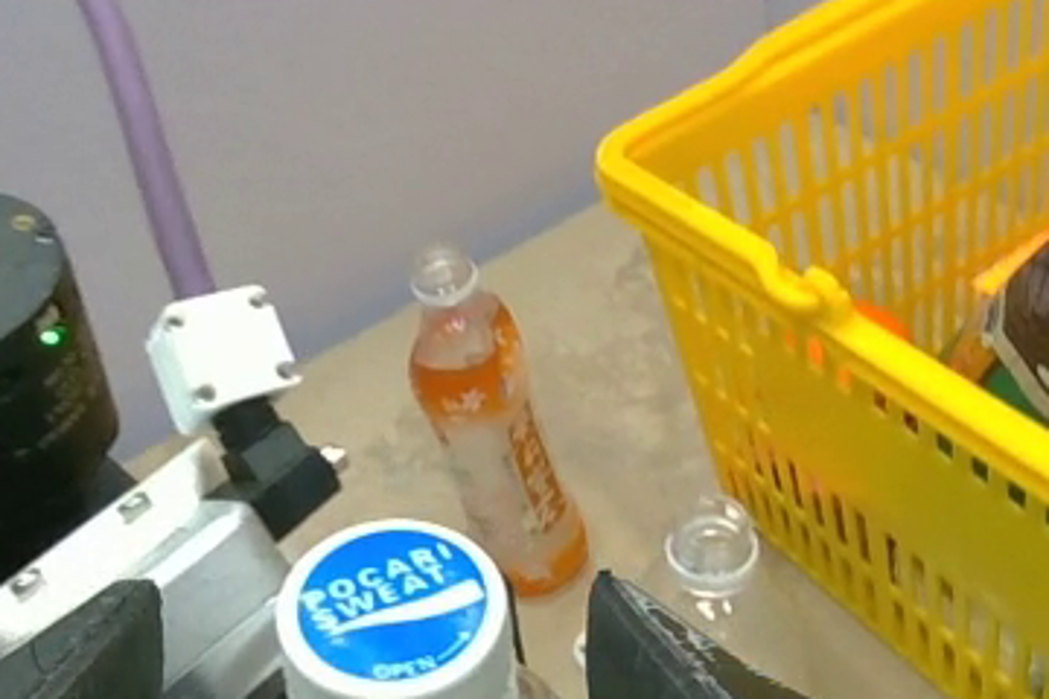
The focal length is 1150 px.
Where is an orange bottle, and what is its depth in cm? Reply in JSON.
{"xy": [467, 374], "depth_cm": 53.3}
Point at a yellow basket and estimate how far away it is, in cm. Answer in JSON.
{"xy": [954, 103], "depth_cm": 57.5}
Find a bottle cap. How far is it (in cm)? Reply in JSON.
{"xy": [444, 278], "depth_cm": 52.2}
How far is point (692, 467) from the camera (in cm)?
68.3
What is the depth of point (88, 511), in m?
0.251
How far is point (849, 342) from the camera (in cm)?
39.5
